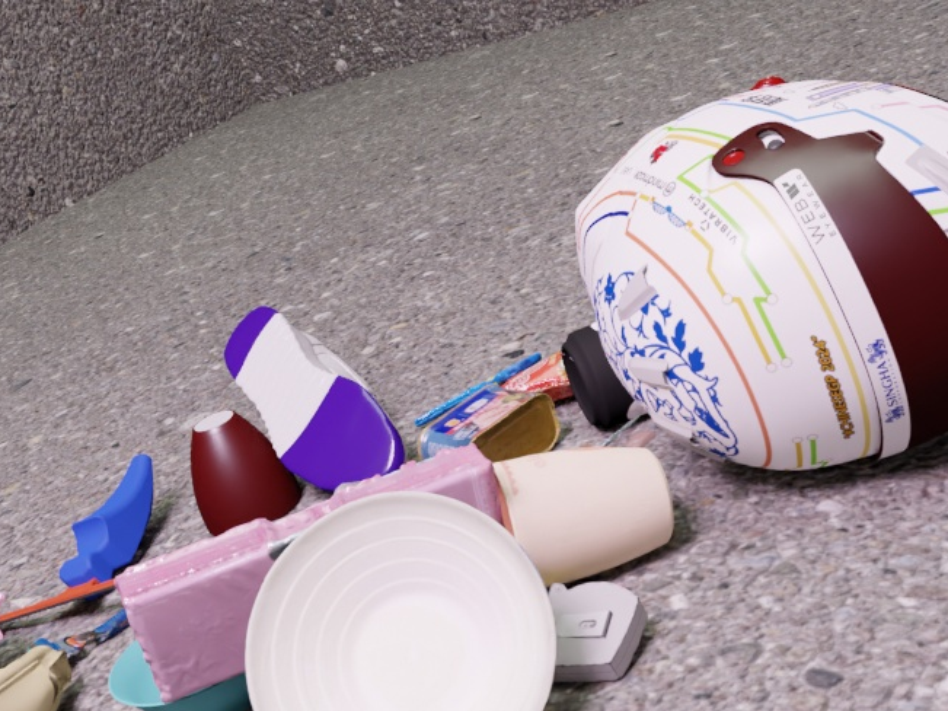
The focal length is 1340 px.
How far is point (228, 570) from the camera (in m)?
0.782
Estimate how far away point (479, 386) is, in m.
1.163
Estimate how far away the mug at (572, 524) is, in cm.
86.7
